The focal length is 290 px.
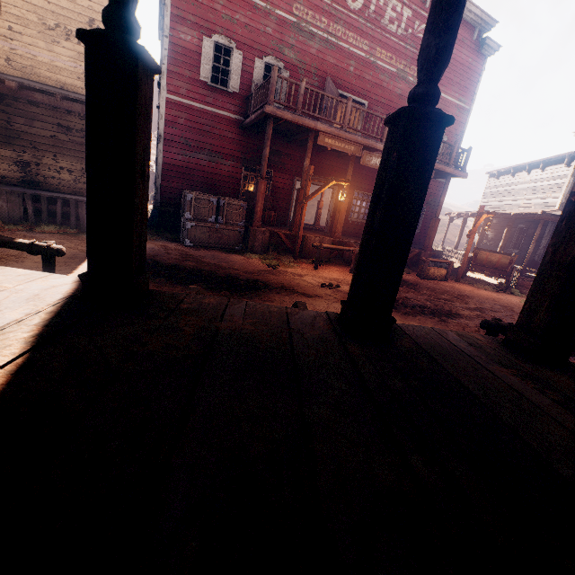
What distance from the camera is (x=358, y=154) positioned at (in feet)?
35.8

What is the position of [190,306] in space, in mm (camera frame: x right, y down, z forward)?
(-767, 153, 2283)

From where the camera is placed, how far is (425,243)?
14.7m

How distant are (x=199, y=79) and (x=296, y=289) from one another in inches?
371

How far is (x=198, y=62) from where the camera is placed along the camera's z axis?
10656 mm

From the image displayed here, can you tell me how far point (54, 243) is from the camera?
3.80m

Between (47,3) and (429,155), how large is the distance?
1305cm

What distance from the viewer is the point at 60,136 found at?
31.8ft

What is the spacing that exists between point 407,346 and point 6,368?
7.98ft

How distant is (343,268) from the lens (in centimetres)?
1131

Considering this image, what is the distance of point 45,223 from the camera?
28.7 feet

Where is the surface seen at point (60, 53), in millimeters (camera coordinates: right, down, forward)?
(-7163, -7390, 9078)

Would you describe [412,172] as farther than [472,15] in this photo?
No

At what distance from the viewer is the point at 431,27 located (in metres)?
1.84

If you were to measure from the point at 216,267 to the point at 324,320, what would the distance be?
5.81m

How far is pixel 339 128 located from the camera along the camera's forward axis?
33.5ft

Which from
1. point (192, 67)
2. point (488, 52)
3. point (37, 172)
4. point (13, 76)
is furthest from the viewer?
point (488, 52)

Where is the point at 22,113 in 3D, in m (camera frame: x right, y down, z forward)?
(-8.45, -5.53, 9.15)

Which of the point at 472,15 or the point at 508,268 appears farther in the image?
the point at 472,15

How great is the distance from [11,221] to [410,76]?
1755 cm

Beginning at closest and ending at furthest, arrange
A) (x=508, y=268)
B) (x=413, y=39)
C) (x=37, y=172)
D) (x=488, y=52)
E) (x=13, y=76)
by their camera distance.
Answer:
(x=13, y=76), (x=37, y=172), (x=508, y=268), (x=413, y=39), (x=488, y=52)

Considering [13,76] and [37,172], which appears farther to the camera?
[37,172]

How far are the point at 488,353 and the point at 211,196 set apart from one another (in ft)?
30.5
